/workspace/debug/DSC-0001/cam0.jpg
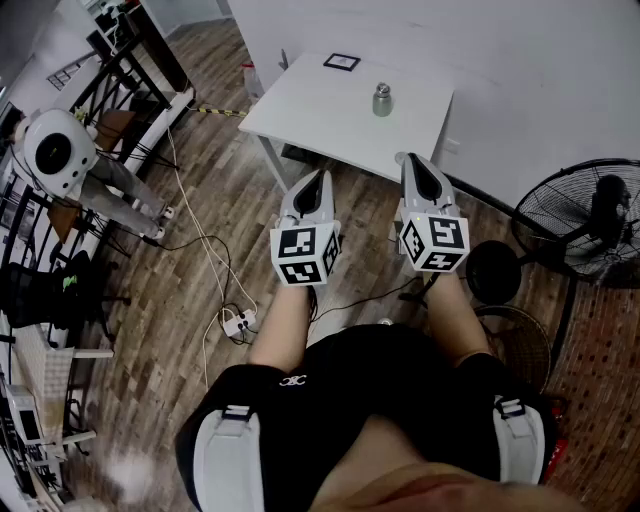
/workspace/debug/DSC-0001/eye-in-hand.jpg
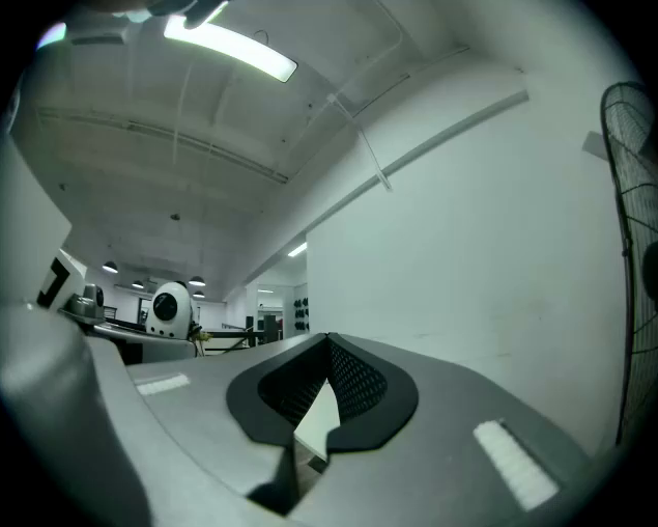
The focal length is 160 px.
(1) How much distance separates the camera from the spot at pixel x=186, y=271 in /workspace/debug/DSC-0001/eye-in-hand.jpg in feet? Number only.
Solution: 15.8
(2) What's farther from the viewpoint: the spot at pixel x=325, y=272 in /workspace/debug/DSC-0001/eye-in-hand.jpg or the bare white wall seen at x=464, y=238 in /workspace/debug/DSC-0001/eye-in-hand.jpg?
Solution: spot at pixel x=325, y=272 in /workspace/debug/DSC-0001/eye-in-hand.jpg
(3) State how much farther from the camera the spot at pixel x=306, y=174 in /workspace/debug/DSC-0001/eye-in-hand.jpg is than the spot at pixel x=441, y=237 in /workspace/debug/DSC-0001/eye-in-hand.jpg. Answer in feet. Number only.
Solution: 4.1
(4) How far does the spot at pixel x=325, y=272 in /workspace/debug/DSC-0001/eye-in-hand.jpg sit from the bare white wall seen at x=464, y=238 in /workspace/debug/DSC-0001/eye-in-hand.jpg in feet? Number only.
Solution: 3.4
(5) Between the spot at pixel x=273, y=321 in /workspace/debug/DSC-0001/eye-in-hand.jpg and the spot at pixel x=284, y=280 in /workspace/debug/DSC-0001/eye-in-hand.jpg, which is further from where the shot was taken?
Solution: spot at pixel x=284, y=280 in /workspace/debug/DSC-0001/eye-in-hand.jpg
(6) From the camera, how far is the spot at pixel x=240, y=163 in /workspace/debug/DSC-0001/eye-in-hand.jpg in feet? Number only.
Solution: 6.5
